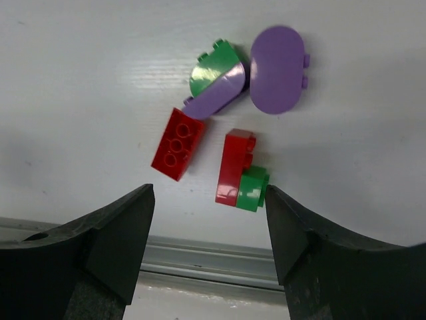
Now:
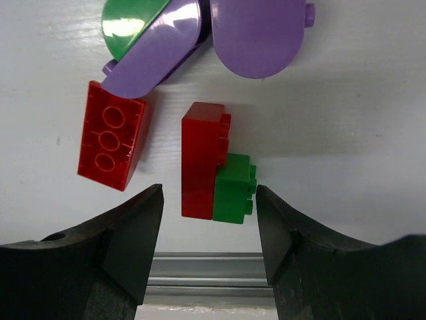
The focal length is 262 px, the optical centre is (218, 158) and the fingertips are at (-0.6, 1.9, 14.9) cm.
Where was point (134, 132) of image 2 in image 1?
[193, 141]
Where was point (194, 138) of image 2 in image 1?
[231, 147]
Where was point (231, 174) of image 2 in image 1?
[252, 175]
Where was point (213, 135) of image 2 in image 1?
[243, 147]
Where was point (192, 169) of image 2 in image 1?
[227, 167]
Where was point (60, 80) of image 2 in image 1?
[152, 106]
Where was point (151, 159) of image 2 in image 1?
[199, 163]
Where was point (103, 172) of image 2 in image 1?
[167, 166]
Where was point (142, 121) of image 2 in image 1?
[199, 135]
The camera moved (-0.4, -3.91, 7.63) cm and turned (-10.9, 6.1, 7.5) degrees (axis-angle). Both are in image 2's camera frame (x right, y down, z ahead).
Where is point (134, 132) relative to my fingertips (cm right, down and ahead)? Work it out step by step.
In image 1: (193, 141)
Lens distortion: small
Without the rotation = (193, 141) rotated by (10.9, -6.1, -7.5) degrees = (158, 95)
Disparity in y = 95 − 132 = -37 px
Pixels from centre = 95 − 158 = -63 px
Depth = (focal length × move down − pixels from centre × move ahead) / disparity = (262 × (-3.91) − (-63) × 7.63) / (-37) = (-1024.42 − (-480.69)) / (-37) = -543.73 / (-37) = 14.7 cm
Right of the camera = (x − centre x) × depth / focal length = (134 − 218) × 14.7 / 262 = -4.7 cm
Down from the camera = (y − centre y) × depth / focal length = (132 − 158) × 14.7 / 262 = -1.5 cm
From the fingertips = (right, down, depth) − fingertips = (-4.7, -1.5, 14.7) − (-0.6, 1.9, 14.9) = (-4.1, -3.4, -0.2) cm
Between the fingers? no
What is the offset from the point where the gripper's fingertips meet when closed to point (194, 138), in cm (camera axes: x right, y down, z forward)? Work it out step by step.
In image 1: (231, 147)
Lens distortion: small
Without the rotation = (231, 147) rotated by (10.9, -6.1, -7.5) degrees = (198, 96)
Disparity in y = 96 − 138 = -42 px
Pixels from centre = 96 − 158 = -62 px
Depth = (focal length × move down − pixels from centre × move ahead) / disparity = (262 × (-3.91) − (-62) × 7.63) / (-42) = (-1024.42 − (-473.06)) / (-42) = -551.36 / (-42) = 13.1 cm
Right of the camera = (x − centre x) × depth / focal length = (194 − 218) × 13.1 / 262 = -1.2 cm
Down from the camera = (y − centre y) × depth / focal length = (138 − 158) × 13.1 / 262 = -1.0 cm
From the fingertips = (right, down, depth) − fingertips = (-1.2, -1.0, 13.1) − (-0.6, 1.9, 14.9) = (-0.6, -2.9, -1.8) cm
Between the fingers? no
